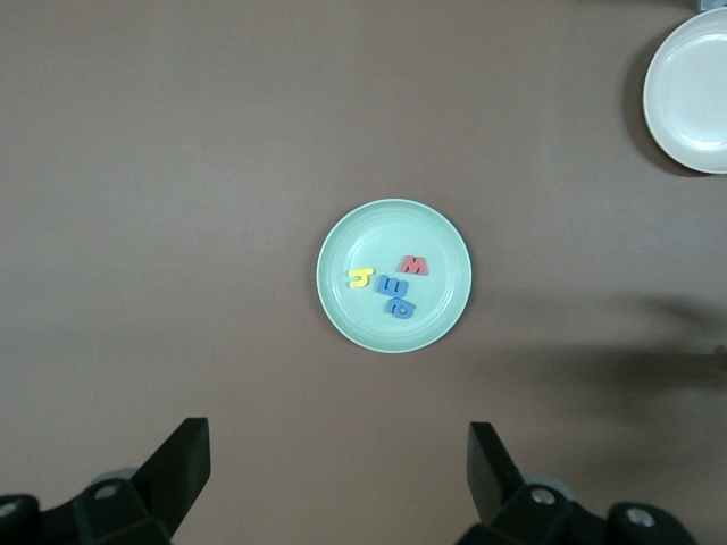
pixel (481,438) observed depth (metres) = 0.135
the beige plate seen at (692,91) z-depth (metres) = 0.555
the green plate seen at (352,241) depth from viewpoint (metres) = 0.586
